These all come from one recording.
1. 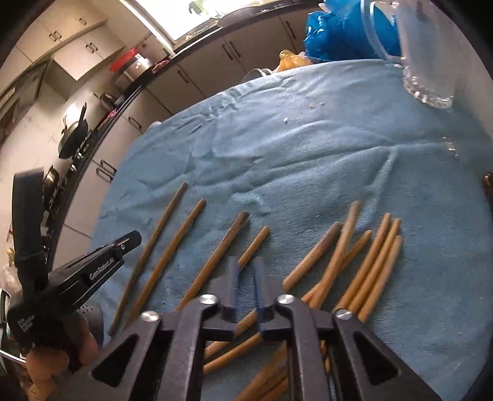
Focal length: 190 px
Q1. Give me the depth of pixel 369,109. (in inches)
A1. It's roughly 5.7in from the lens.

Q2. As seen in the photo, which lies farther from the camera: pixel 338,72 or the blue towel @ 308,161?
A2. Pixel 338,72 is deeper.

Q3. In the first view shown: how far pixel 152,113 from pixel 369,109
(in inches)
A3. Approximately 58.2in.

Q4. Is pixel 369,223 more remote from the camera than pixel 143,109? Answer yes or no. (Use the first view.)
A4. No.

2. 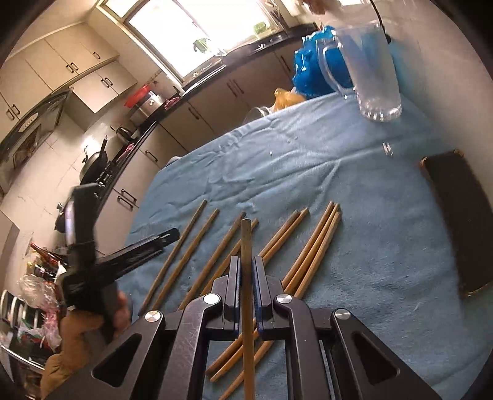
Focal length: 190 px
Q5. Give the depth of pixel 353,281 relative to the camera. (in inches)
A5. The depth is 5.5in.

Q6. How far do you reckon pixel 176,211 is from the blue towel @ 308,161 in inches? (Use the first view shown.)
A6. Best guess: 5.9in.

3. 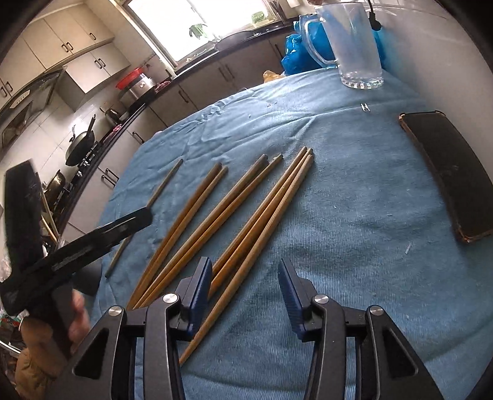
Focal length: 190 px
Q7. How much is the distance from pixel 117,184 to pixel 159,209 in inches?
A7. Close to 11.7in.

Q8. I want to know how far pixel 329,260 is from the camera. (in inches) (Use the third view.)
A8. Maybe 4.8in.

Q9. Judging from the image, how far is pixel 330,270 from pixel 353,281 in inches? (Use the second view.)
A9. Just about 1.0in.

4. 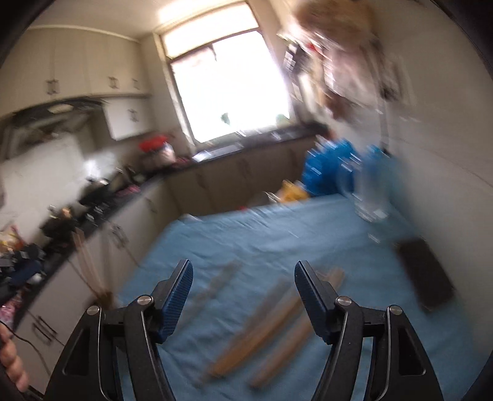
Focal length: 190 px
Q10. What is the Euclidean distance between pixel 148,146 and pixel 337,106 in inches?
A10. Around 70.2in.

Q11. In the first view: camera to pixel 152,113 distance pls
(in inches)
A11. Somewhere near 46.5in.

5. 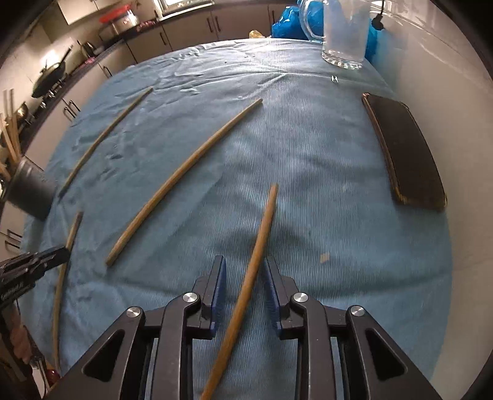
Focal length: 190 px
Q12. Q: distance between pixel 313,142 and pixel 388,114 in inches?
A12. 4.9in or so.

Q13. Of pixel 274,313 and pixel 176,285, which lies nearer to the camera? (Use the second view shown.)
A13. The nearer one is pixel 274,313.

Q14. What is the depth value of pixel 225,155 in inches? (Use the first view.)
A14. 8.2in or so.

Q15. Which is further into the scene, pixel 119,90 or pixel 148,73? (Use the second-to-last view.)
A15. That's pixel 148,73.

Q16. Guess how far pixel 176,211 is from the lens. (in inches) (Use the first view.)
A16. Its depth is about 8.2in.

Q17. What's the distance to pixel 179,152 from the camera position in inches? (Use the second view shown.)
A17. 61.5in.

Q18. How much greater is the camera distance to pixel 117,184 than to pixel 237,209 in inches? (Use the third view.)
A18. Pixel 117,184 sits 9.9in further back.

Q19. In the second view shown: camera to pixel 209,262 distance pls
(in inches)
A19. Pixel 209,262 sits about 9.4in away.

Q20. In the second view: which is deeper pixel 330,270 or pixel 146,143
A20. The farther one is pixel 146,143.

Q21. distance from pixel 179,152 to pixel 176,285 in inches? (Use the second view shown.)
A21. Roughly 60.4in in a straight line.

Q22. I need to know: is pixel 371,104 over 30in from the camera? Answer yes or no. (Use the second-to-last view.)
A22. No.

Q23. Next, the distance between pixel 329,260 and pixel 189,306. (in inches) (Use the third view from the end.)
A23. Roughly 3.9in.

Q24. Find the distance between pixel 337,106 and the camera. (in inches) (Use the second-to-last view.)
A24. 30.9in.

